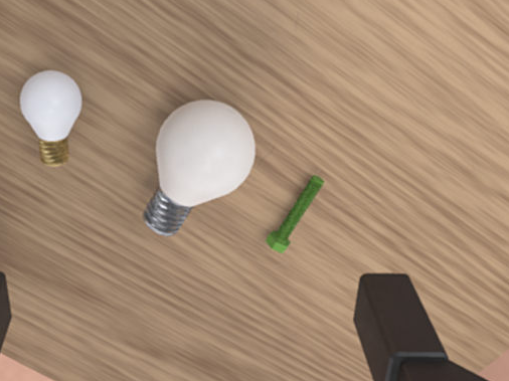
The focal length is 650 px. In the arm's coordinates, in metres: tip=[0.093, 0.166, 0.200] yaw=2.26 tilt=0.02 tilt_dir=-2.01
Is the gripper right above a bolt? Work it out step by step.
Bolt: pixel (294, 215)
Spot straight below the gripper: (183, 70)
Gap right in the picture: about 0.048 m
Gap up in the picture: about -0.064 m
Picture right, in the arm's axes = (cos(yaw), sin(yaw)) = (cos(2.26), sin(2.26)) = (-0.636, 0.772)
Picture up, in the arm's axes = (-sin(yaw), cos(yaw)) = (-0.772, -0.636)
Move = gap right * picture right + gap up * picture up = 0.048 * (-0.636, 0.772) + (-0.064) * (-0.772, -0.636) = (0.019, 0.078) m
Target = tip + move = (0.093, 0.166) + (0.019, 0.078) = (0.112, 0.244) m
Distance to move = sqrt(0.019^2 + 0.078^2) = 0.080 m
Lined up (within 0.02 m)? 0.080 >= 0.02, so no
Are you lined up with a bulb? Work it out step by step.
Bulb: pixel (197, 161)
Spot straight below the gripper: (183, 70)
Gap right in the picture: about 0.006 m
Gap up in the picture: about -0.021 m
Picture right, in the arm's axes = (cos(yaw), sin(yaw)) = (cos(2.26), sin(2.26)) = (-0.636, 0.772)
Picture up, in the arm's axes = (-sin(yaw), cos(yaw)) = (-0.772, -0.636)
Move = gap right * picture right + gap up * picture up = 0.006 * (-0.636, 0.772) + (-0.021) * (-0.772, -0.636) = (0.012, 0.018) m
Target = tip + move = (0.093, 0.166) + (0.012, 0.018) = (0.105, 0.184) m
Distance to move = sqrt(0.012^2 + 0.018^2) = 0.022 m
Lined up (within 0.02 m)? 0.022 >= 0.02, so no
